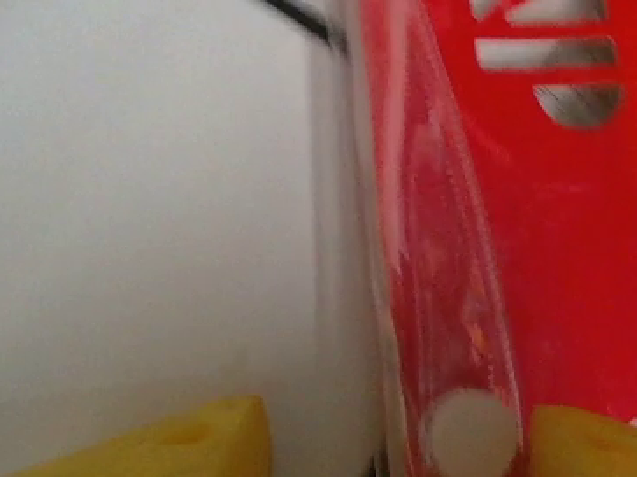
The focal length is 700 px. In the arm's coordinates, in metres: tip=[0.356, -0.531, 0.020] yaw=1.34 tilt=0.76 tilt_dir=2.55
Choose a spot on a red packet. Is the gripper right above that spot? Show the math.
Red packet: pixel (618, 290)
Spot straight below the gripper: (395, 438)
Gap right in the picture: about 0.035 m
Gap up in the picture: about 0.022 m
Picture right, in the arm's axes = (cos(yaw), sin(yaw)) = (cos(1.34), sin(1.34)) = (0.229, 0.973)
Picture up, in the arm's axes = (-sin(yaw), cos(yaw)) = (-0.973, 0.229)
Move = gap right * picture right + gap up * picture up = 0.035 * (0.229, 0.973) + 0.022 * (-0.973, 0.229) = (-0.013, 0.039) m
Goal = tip + move = (0.356, -0.531) + (-0.013, 0.039) = (0.343, -0.492) m
Length of the move = sqrt((-0.013)^2 + 0.039^2) = 0.041 m
Lined up (within 0.02 m)? 0.041 >= 0.02, so no
